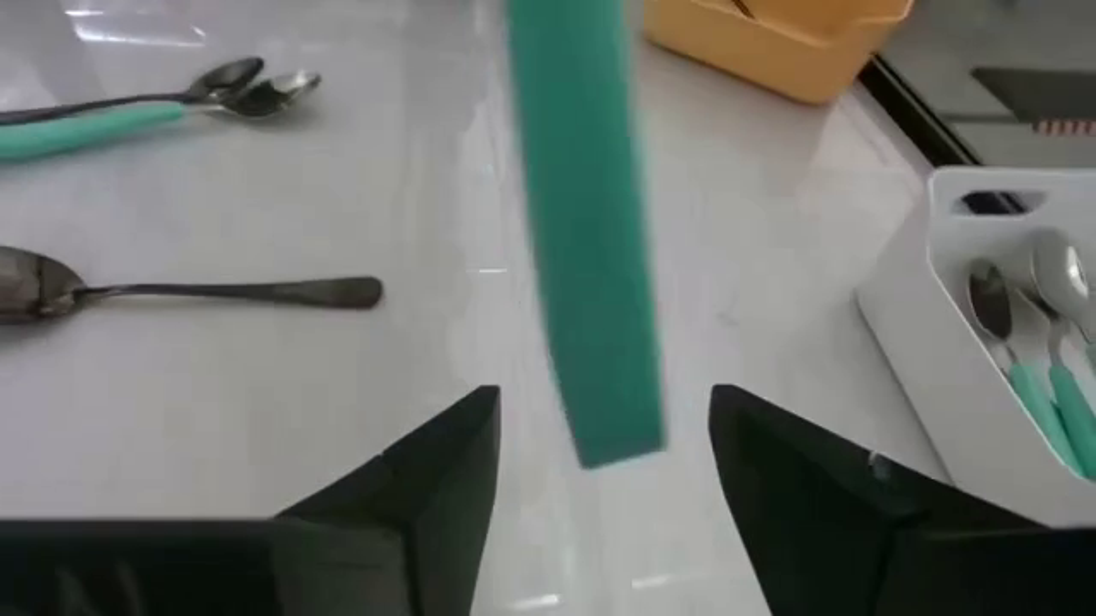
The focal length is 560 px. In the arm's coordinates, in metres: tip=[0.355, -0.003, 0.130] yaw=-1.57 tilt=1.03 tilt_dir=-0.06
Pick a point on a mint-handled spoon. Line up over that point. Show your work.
Mint-handled spoon: at (31, 139)
Going straight down, the gripper lands at: (543, 574)
Error right in the image ≈ -0.288 m
Error up in the image ≈ 0.208 m
Image right, in the arm's axes = (cos(yaw), sin(yaw)) = (cos(-1.57), sin(-1.57)) = (0.001, -1.000)
Image up, in the arm's axes = (-sin(yaw), cos(yaw)) = (1.000, 0.001)
Move = error right × image right + error up × image up = -0.288 × (0.001, -1.000) + 0.208 × (1.000, 0.001) = (0.208, 0.288) m
Target = tip + move = (0.355, -0.003) + (0.208, 0.288) = (0.563, 0.285) m
Length of the move = √(0.208² + 0.288²) = 0.355 m
Already lined up (within 0.02 m)? 0.355 ≥ 0.02, so no
